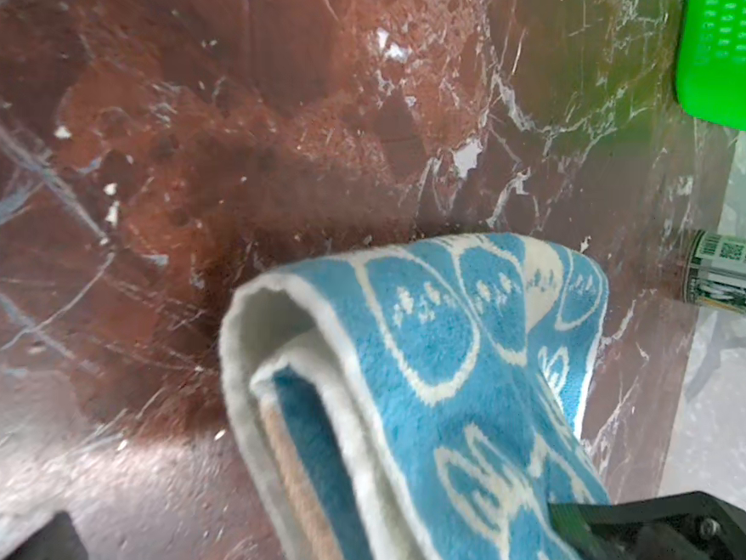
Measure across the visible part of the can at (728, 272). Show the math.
Physical span: about 6.7 cm
Edges: (720, 307), (737, 236)
Apparent span = sqrt((737 - 720)^2 + (307 - 236)^2) = 73 px
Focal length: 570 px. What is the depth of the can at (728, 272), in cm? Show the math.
Distance = focal length * physical span / apparent span = 570 * 6.7 / 73 = 52.3 cm
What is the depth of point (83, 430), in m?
0.138
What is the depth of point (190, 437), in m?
0.162
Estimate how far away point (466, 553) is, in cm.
13.4
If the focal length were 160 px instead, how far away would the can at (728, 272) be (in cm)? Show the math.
Distance = focal length * physical span / apparent span = 160 * 6.7 / 73 = 14.7 cm
